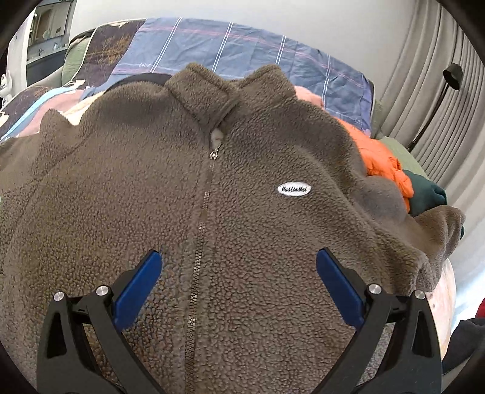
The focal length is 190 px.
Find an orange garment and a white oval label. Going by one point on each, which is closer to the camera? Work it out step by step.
Orange garment: pixel (382, 164), depth ~ 31.0 cm
White oval label: pixel (294, 189), depth ~ 23.1 cm
Compare the depths: 23.1 < 31.0
Closer to the camera: white oval label
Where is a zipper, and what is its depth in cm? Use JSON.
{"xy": [199, 242], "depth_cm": 16.1}
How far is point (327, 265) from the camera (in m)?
0.09
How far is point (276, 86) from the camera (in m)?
0.24
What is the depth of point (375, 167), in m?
0.30
